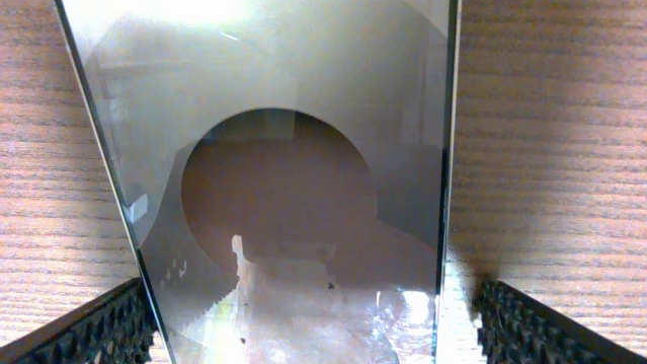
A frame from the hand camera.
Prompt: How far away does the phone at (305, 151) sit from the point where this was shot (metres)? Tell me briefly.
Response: Measured from the camera, the phone at (305, 151) is 0.076 m away.

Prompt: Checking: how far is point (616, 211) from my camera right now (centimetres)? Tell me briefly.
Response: The range from the camera to point (616, 211) is 8.4 cm.

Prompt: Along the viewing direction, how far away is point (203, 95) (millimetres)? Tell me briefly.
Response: From the lens, point (203, 95) is about 72 mm away.

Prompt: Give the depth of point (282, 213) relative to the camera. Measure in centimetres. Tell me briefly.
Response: Point (282, 213) appears at a camera distance of 8.2 cm.

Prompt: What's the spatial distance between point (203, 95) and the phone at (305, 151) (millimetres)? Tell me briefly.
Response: The distance separating point (203, 95) and the phone at (305, 151) is roughly 25 mm.

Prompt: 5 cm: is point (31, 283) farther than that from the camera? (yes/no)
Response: yes

